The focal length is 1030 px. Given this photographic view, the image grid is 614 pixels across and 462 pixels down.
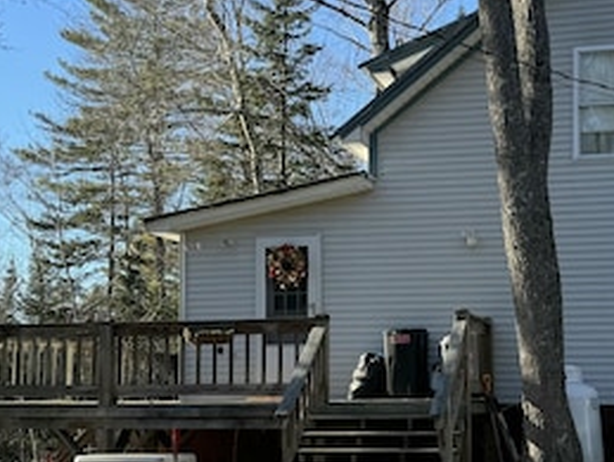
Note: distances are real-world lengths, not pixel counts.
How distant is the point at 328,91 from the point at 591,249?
18938mm

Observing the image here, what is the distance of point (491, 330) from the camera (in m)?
13.0

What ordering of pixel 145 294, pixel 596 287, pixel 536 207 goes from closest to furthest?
1. pixel 536 207
2. pixel 596 287
3. pixel 145 294

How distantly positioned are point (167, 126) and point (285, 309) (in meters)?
17.4

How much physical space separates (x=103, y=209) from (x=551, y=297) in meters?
25.1

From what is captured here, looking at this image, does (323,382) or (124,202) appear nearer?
(323,382)

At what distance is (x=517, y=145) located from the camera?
31.7 feet

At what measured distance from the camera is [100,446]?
11453 millimetres

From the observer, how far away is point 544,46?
991 centimetres

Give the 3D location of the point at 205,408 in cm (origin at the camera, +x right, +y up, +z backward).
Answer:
(-105, -187, -1092)

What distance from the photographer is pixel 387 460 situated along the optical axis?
10.8 metres

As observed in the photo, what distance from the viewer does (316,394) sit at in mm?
10878

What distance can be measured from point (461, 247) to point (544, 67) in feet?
12.8

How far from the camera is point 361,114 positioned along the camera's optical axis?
45.3ft

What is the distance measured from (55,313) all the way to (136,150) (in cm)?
552

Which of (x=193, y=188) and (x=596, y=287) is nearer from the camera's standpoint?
(x=596, y=287)

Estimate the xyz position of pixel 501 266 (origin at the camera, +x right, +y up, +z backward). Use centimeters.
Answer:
(251, -46, -1309)

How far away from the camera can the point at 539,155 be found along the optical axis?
9.74 meters

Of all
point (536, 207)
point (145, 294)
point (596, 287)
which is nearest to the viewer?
point (536, 207)

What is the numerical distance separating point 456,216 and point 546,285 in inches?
153

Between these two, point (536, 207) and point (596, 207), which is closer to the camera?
point (536, 207)

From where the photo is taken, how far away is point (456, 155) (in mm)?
13507

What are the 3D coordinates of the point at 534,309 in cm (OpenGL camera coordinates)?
(216, -74, -959)
